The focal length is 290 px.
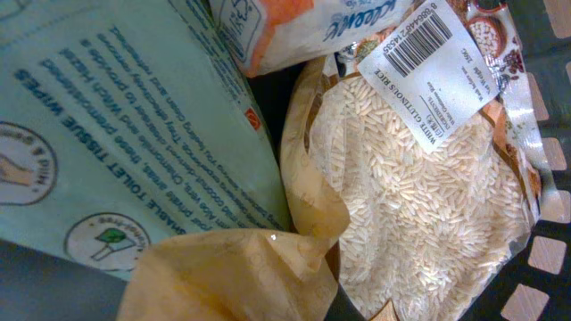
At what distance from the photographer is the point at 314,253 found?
0.223 ft

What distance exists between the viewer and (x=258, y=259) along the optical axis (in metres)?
0.063
